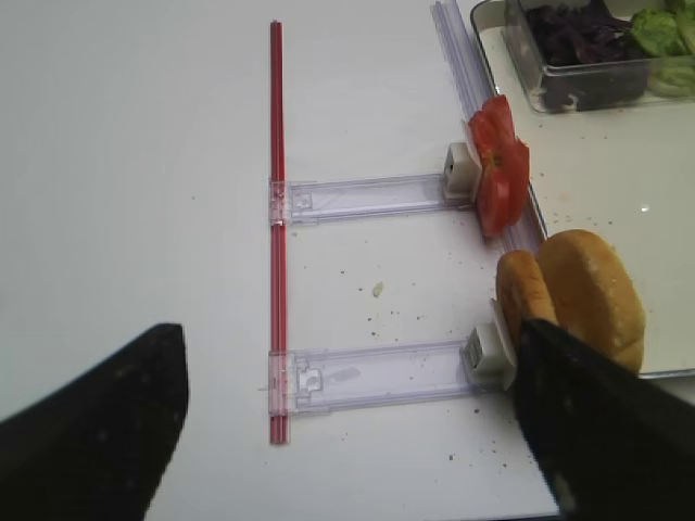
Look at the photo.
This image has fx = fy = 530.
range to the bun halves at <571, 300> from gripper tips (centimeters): 19.8
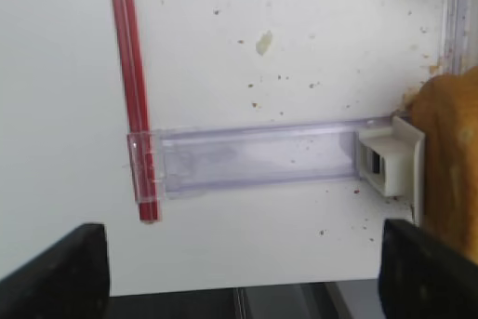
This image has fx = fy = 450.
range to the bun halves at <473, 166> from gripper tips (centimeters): 9.7
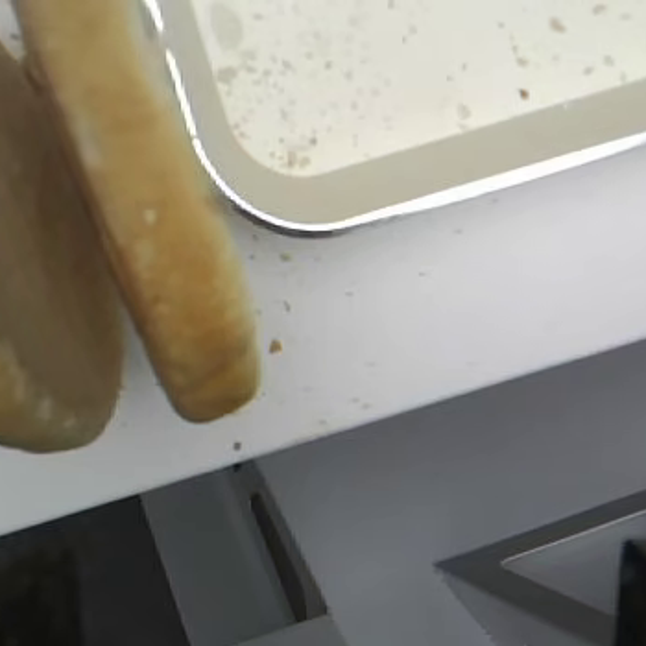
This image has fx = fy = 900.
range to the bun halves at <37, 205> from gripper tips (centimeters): 10.0
